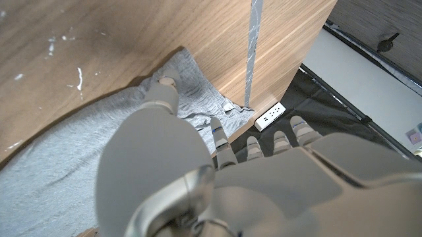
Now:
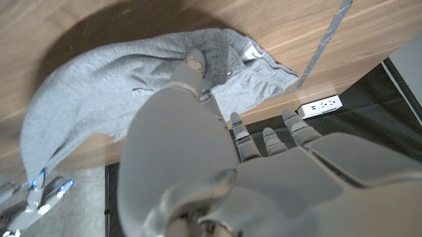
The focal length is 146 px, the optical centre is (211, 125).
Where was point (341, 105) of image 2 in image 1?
[284, 108]
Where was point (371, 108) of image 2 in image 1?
[306, 103]
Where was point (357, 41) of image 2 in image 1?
[272, 68]
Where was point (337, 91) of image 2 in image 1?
[277, 99]
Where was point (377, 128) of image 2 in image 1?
[317, 117]
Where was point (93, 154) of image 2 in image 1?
out of view
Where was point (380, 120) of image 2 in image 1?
[315, 110]
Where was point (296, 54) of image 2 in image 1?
[231, 94]
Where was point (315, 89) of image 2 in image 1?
[260, 106]
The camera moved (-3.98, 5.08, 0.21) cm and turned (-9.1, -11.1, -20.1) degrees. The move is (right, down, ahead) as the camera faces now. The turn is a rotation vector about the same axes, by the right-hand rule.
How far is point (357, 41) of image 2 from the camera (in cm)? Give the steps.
Match in image 1: (272, 68)
Lens distortion: small, but non-square pixels can throw off triangulation
Depth by eye: about 30.8 cm
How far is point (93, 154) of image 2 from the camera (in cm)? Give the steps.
Match in image 1: out of view, so can't triangulate
Depth by eye: about 61.2 cm
